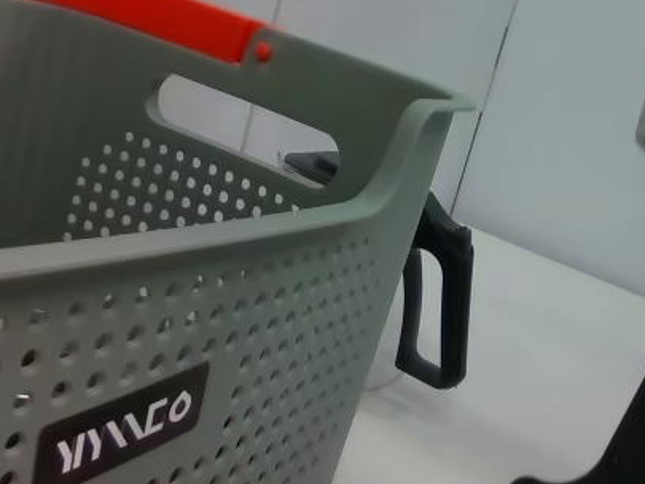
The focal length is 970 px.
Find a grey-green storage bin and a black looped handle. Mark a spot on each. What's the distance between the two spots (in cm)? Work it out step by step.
Grey-green storage bin: pixel (168, 308), depth ≈ 25.0 cm
Black looped handle: pixel (441, 236), depth ≈ 51.8 cm
Difference in the image plane ≈ 6.9 cm
Depth difference = 51.8 - 25.0 = 26.8 cm
Total distance = √(difference in the image plane² + depth difference²) = √(6.9² + 26.8²) = 27.7 cm
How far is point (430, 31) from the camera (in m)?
0.849
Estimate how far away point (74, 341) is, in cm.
22.6
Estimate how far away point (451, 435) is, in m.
0.528
